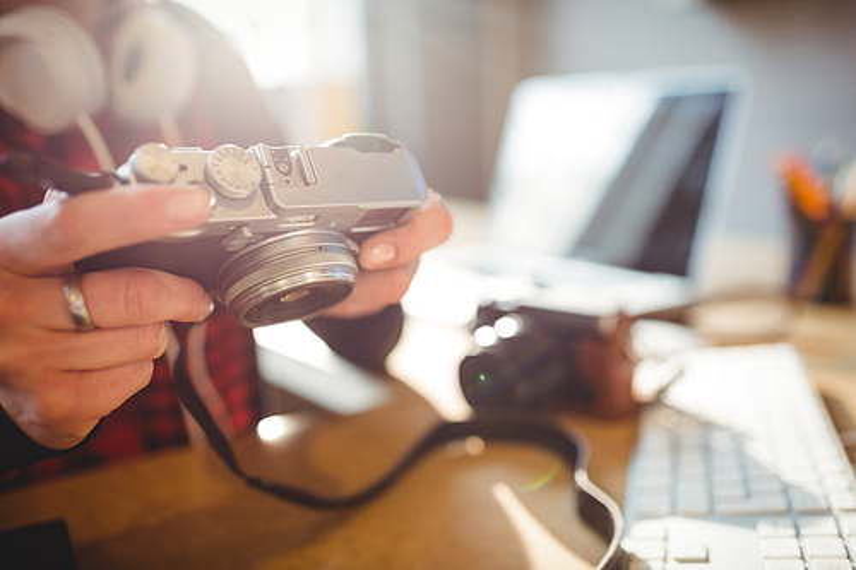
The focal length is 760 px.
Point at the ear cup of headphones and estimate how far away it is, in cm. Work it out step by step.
Location: (151, 67)
Opposite edges: (144, 124), (156, 9)
Size in the image = √((156 - 144)² + (124 - 9)²) = 116 px
Actual size ≈ 6.0 cm
Distance = focal length · actual size / size in the image = 760 · 6.0 / 116 = 39.3 cm
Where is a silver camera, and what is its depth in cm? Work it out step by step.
Location: (278, 219)
Opposite edges: (79, 264), (425, 195)
Size in the image = √((425 - 79)² + (264 - 195)²) = 353 px
Actual size ≈ 12.9 cm
Distance = focal length · actual size / size in the image = 760 · 12.9 / 353 = 27.8 cm
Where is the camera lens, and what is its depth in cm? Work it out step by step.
Location: (288, 278)
Opposite edges: (221, 296), (356, 254)
Size in the image = √((356 - 221)² + (296 - 254)²) = 141 px
Actual size ≈ 5.2 cm
Distance = focal length · actual size / size in the image = 760 · 5.2 / 141 = 28.0 cm
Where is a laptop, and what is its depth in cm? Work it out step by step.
Location: (608, 190)
Opposite edges: (447, 300), (745, 88)
Size in the image = √((745 - 447)² + (300 - 88)²) = 366 px
Actual size ≈ 29.9 cm
Distance = focal length · actual size / size in the image = 760 · 29.9 / 366 = 62.1 cm
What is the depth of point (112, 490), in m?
0.38
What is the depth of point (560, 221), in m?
0.66
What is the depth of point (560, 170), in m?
0.66
